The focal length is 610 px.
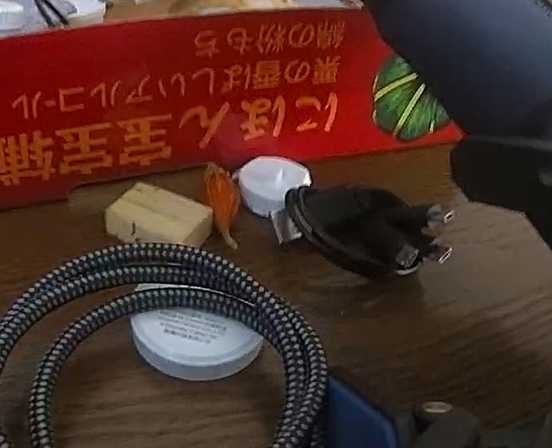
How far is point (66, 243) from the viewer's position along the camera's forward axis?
0.665ft

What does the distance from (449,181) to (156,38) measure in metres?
0.140

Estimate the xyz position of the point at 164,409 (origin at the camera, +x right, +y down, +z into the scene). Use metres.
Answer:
(-0.029, 0.050, 0.157)

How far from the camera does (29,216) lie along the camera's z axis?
8.35 inches

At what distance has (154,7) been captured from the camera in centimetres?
24.5

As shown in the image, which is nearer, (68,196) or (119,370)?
(119,370)

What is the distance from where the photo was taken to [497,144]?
15.1 centimetres

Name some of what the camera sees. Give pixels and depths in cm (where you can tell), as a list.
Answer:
- red box (73,139): 20.3 cm
- coiled braided cable (155,377)

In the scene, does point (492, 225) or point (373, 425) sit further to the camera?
point (492, 225)

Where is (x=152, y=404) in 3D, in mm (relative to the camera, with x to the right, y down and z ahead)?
(-32, 49, 158)

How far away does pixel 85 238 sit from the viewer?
0.206 m

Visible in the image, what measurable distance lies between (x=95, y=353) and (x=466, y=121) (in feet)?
0.406

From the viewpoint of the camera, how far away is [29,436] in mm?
141

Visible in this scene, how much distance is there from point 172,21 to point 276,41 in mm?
40

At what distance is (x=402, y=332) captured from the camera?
0.624ft

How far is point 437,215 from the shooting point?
0.209 metres

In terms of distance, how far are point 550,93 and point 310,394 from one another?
0.100 m

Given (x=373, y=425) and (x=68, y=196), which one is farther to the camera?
(x=68, y=196)
